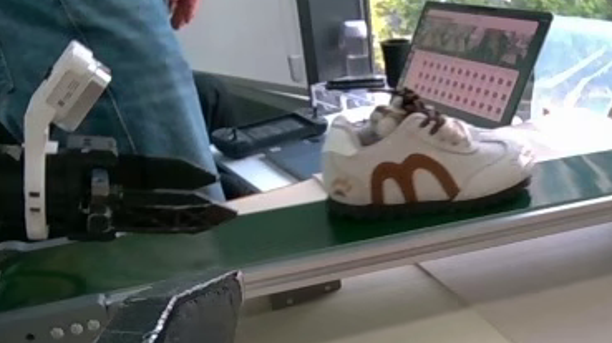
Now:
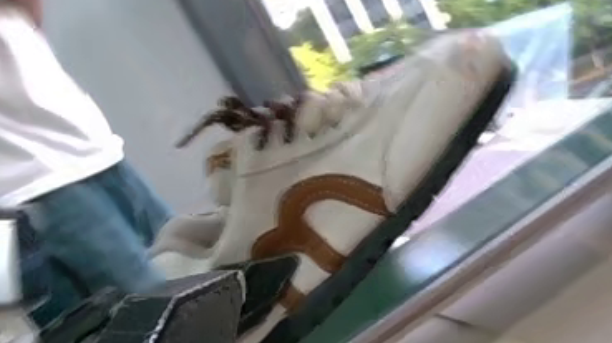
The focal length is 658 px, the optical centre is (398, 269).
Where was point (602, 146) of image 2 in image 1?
out of view
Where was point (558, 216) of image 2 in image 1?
[570, 221]
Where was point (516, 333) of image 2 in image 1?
[484, 312]
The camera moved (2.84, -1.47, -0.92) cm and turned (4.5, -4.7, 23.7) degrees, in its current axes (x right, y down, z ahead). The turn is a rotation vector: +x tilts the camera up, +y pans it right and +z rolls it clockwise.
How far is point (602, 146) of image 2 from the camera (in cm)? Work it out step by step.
Same point in image 1: out of view, so can't triangulate
Depth by eye ≈ 50.1 cm
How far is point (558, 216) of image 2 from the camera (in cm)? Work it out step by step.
Same point in image 1: (570, 221)
Lens distortion: small
Corrected for the turn = (570, 221) rotated by (-4.5, 4.7, -23.7) degrees = (602, 194)
Shift in x = 602 - 558 = 44 px
Pixels from centre = 602 - 398 = 204 px
Depth = (focal length · move right - pixels from centre · move ahead) / shift = (658 · 2.84 - 204 · (-0.92)) / 44 = (1868.72 - (-187.68)) / 44 = 2056.4 / 44 = 46.7 cm
